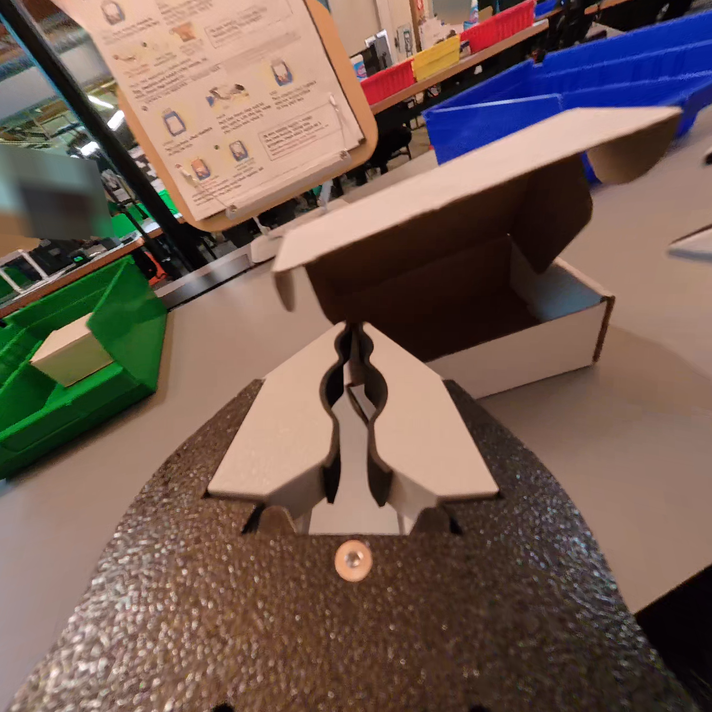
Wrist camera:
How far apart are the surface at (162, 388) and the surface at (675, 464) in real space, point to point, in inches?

About 17.3 in.

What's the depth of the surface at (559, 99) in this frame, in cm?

About 28.8 cm from the camera.

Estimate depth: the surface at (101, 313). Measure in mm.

319 mm from the camera.

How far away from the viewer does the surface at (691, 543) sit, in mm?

Roughly 123 mm.

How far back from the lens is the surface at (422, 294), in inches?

Estimated at 9.0 in.

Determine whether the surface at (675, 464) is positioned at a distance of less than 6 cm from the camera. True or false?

false

